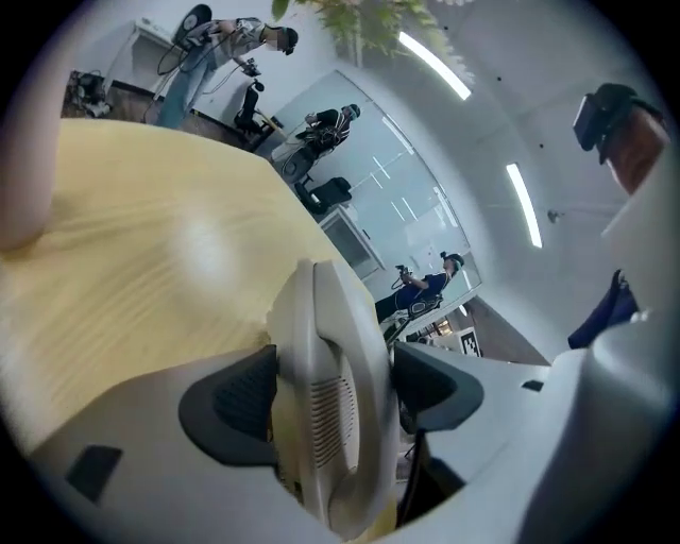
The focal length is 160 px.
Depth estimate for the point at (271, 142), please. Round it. 262 cm from the camera.
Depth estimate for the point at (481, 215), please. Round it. 279 cm from the camera.
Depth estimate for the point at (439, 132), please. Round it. 238 cm from the camera.
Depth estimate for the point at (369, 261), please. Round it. 297 cm from the camera.
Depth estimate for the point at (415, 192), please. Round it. 284 cm from the camera.
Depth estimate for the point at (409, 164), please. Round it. 269 cm from the camera.
